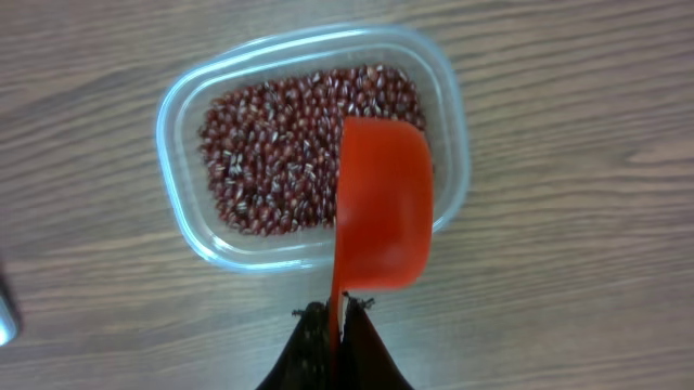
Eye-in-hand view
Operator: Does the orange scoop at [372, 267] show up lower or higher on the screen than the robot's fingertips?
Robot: higher
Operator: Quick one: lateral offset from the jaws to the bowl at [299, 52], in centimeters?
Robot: left by 2.3 cm
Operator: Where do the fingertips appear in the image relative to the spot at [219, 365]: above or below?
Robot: above
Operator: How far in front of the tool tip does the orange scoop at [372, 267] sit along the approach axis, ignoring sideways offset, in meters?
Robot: around 0.009 m
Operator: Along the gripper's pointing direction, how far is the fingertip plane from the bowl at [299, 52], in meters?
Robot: around 0.122 m
